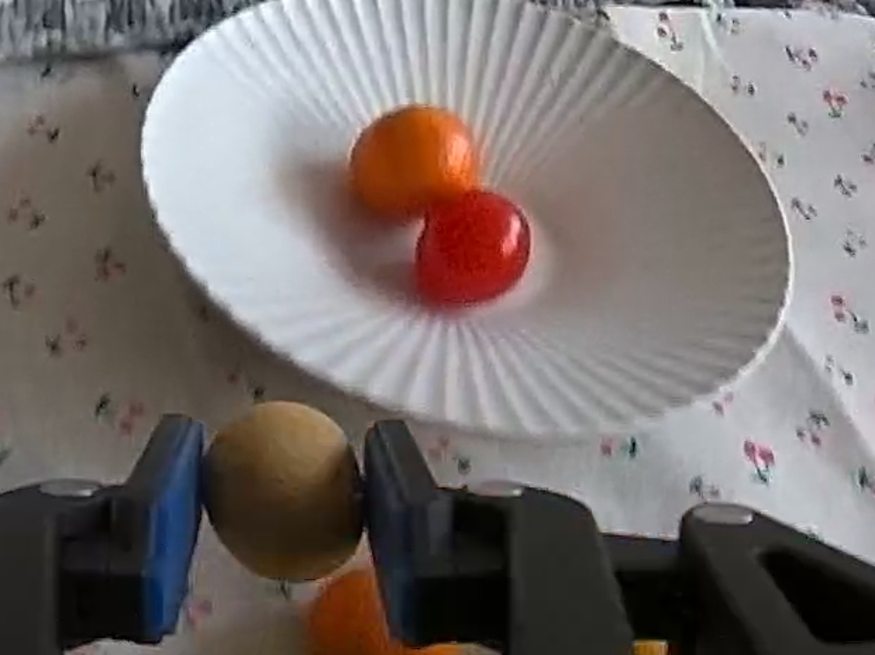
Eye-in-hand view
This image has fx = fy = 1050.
1. Trimming the image from the top edge downward, which of the round tan fruit located at (282, 489) or the red tomato located at (472, 247) stays visible longer?
A: the red tomato
B: the round tan fruit
B
2. If a robot cleared objects in order of distance from the camera, nearest first, would the red tomato located at (472, 247) be cleared before the round tan fruit located at (282, 489)?
A: yes
B: no
B
3. As a shutter curtain closes across the frame starting from the right, which is hidden last, the red tomato located at (472, 247) or the round tan fruit located at (282, 489)?
A: the red tomato
B: the round tan fruit
B
4. Measuring each object's horizontal distance from the right edge of the image, which is closer, the round tan fruit located at (282, 489) or the red tomato located at (472, 247)?
A: the red tomato
B: the round tan fruit
A
